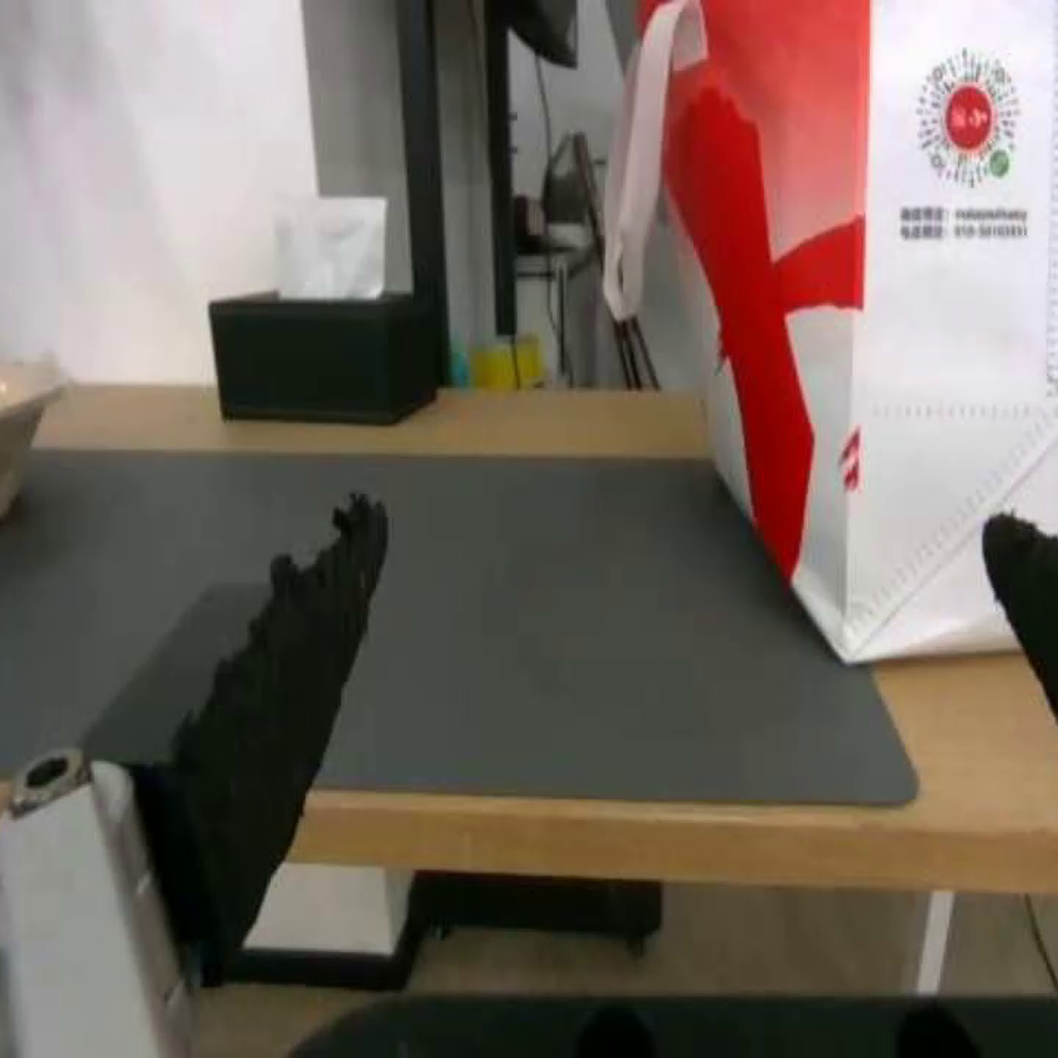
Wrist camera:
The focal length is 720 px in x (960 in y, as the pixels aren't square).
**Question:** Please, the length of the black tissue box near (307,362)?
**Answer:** 237 millimetres

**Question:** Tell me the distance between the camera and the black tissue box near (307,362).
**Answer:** 731 millimetres

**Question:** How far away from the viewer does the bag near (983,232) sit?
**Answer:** 316 millimetres

